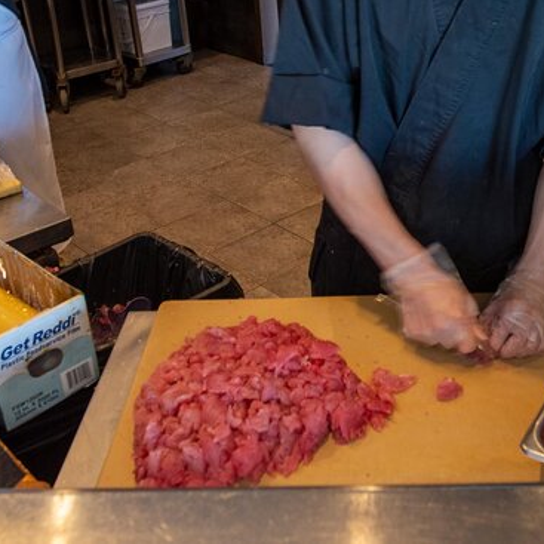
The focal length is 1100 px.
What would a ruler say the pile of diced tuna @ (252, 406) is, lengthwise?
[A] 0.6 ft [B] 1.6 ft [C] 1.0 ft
[C]
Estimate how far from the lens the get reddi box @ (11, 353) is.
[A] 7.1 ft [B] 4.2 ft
[B]
